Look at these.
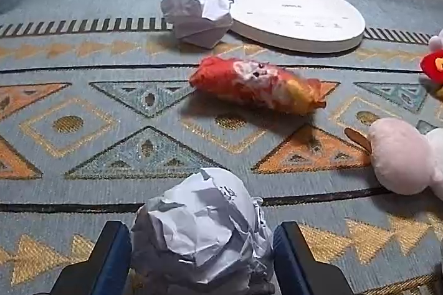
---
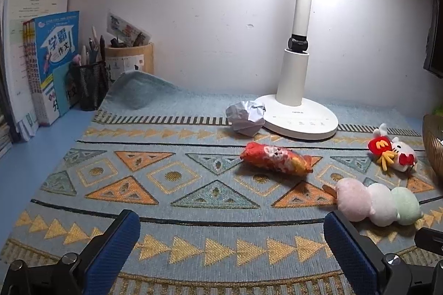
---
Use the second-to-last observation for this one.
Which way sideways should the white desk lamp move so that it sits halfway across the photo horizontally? Left.
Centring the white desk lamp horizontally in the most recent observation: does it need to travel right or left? Left.
